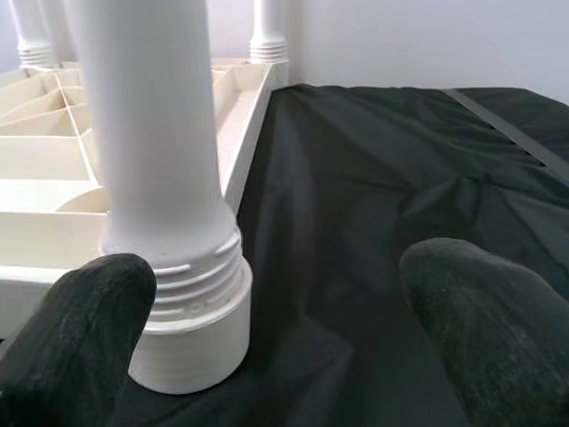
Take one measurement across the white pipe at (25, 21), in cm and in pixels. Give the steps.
Physical size ≈ 3.7 cm
Endpoints: (14, 24), (42, 17)
Size in the image = √((42 − 14)² + (24 − 17)²) = 29 px
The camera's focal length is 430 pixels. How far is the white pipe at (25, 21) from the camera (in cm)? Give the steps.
Depth = focal length × physical size / size in the image = 430 × 3.7 / 29 = 54.9 cm
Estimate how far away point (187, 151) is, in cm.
13.8
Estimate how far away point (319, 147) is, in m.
0.399
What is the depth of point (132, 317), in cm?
8.8
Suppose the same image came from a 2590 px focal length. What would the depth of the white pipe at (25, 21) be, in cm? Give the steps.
Depth = focal length × physical size / size in the image = 2590 × 3.7 / 29 = 330.4 cm
